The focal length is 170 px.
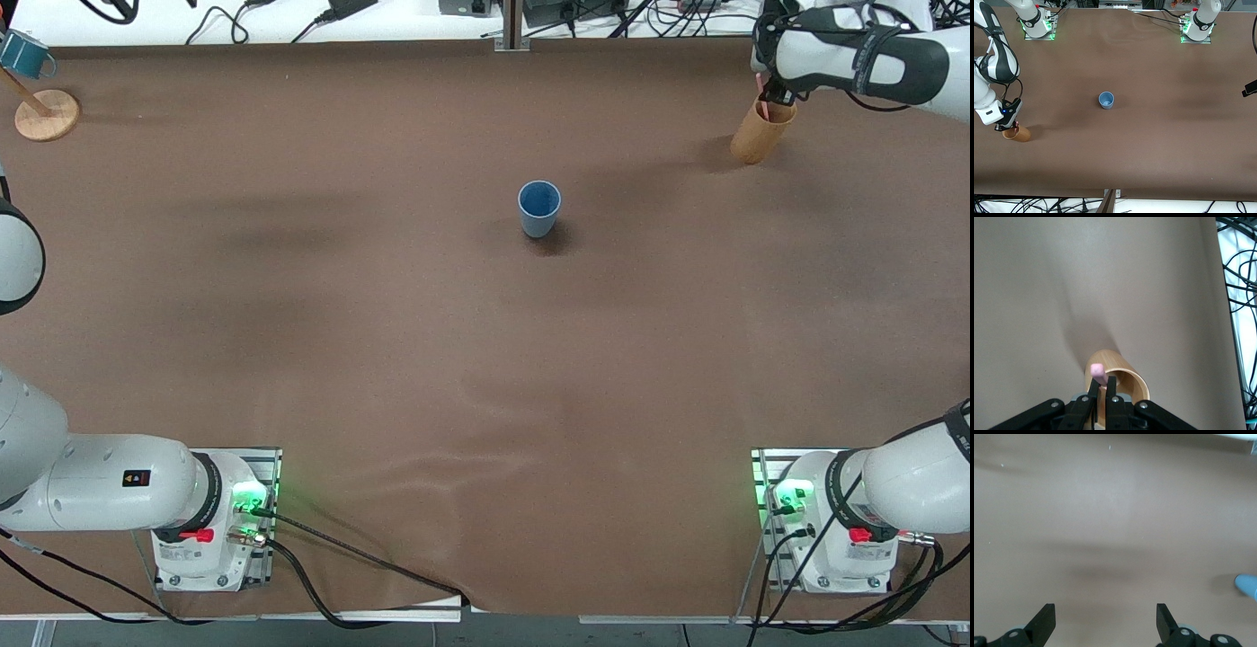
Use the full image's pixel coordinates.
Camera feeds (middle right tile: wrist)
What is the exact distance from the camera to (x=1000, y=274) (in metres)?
0.284

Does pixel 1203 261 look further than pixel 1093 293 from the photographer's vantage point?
Yes

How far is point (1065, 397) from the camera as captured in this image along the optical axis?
1.033ft

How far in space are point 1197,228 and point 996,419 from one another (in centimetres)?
52.3

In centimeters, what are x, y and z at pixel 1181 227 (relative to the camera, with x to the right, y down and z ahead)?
(13.1, -19.4, 34.2)

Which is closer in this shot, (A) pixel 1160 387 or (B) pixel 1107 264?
(B) pixel 1107 264

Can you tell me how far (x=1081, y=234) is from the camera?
30.5 cm

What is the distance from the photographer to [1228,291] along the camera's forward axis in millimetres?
380

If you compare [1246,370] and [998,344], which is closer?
[998,344]

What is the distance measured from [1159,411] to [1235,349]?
0.381 m

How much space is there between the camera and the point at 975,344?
11.12 inches

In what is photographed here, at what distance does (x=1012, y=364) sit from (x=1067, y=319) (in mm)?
122

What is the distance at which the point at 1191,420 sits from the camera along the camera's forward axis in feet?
1.208

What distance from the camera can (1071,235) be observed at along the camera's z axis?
0.302 m

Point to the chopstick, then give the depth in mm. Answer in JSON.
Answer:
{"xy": [1098, 374], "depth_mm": 130}

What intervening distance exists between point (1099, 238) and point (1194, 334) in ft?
0.885

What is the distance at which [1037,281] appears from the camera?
295 millimetres

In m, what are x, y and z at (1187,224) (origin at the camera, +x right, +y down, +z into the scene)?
(0.144, -0.202, 0.344)
